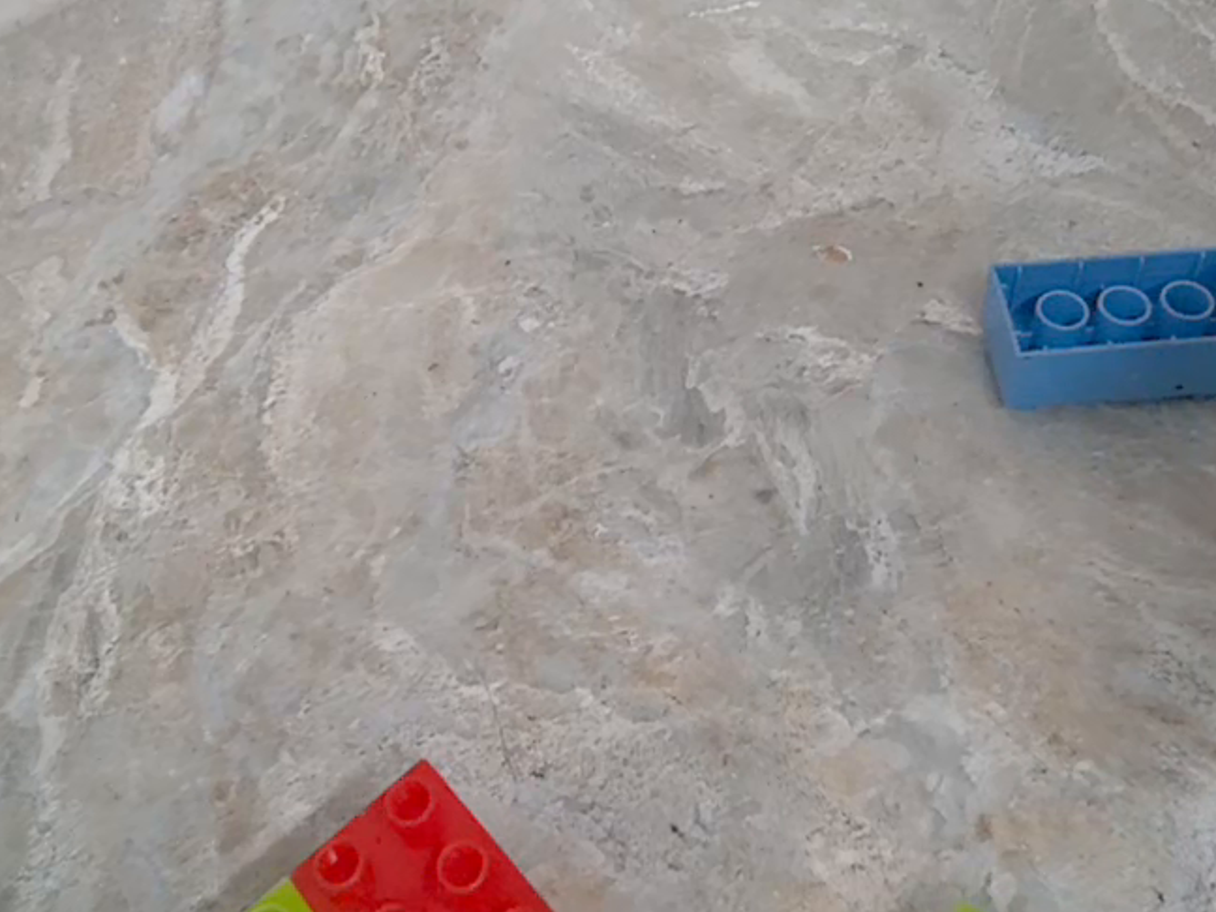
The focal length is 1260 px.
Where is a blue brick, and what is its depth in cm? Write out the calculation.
Position in the image: (1072, 353)
Endpoints: (1120, 257), (1132, 401)
Apparent span = √((1132 − 1120)² + (401 − 257)²) = 144 px
True span ≈ 3.9 cm
Depth = focal length × true span ÷ apparent span = 1260 × 3.9 ÷ 144 = 34.1 cm
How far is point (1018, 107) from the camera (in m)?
0.404
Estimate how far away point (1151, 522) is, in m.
0.304
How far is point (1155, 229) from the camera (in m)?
0.365
